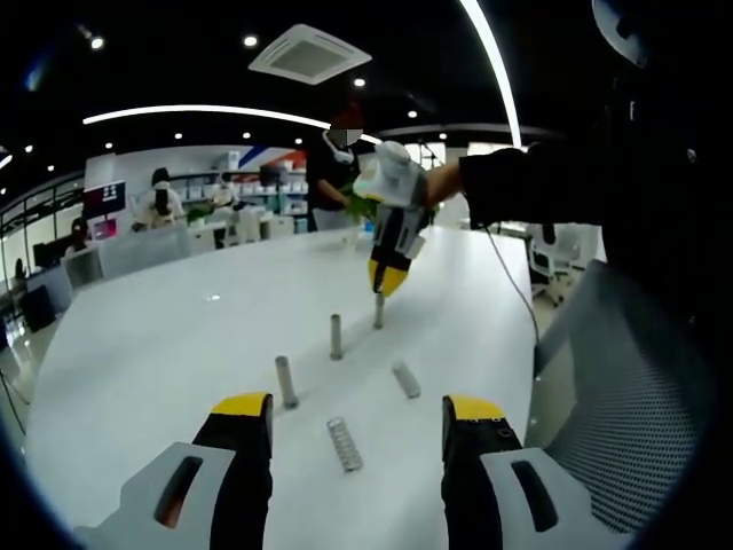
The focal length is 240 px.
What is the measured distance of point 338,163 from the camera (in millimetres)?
1357

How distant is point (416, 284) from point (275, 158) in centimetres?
501.9

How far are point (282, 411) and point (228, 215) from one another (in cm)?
300.8

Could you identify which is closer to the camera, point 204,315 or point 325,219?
point 204,315

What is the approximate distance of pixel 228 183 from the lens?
3808 mm

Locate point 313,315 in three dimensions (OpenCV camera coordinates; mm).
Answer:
(-85, 55, 407)

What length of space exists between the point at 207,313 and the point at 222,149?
4.883m

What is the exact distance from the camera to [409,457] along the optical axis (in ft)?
0.518

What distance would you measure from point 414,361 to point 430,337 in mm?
66

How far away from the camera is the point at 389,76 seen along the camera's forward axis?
2.396 meters

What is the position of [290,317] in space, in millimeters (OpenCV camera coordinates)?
(-123, 58, 396)

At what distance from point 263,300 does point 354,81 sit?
3.587 m

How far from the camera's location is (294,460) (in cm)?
15.3

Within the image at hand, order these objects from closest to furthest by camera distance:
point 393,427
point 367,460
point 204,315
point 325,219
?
point 367,460, point 393,427, point 204,315, point 325,219

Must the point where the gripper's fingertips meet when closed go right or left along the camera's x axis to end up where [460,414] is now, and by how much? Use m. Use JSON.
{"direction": "right", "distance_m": 0.038}

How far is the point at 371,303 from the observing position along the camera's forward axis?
46.2 centimetres

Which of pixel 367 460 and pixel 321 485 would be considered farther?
pixel 367 460

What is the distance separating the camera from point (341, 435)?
0.587 feet

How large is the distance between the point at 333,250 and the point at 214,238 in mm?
2311

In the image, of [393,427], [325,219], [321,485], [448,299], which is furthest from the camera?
[325,219]

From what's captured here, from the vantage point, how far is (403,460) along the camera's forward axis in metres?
0.156

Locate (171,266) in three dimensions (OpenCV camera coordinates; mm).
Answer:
(-770, -70, 750)

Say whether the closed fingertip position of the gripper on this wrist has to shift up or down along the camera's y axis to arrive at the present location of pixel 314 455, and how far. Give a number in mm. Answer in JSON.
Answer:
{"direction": "down", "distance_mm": 82}

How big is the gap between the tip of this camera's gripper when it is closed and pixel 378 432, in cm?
10.2

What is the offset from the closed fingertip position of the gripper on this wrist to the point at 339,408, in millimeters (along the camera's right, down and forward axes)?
(-26, 63, 99)

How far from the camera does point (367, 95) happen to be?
2993 millimetres

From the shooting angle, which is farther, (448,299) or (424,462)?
(448,299)
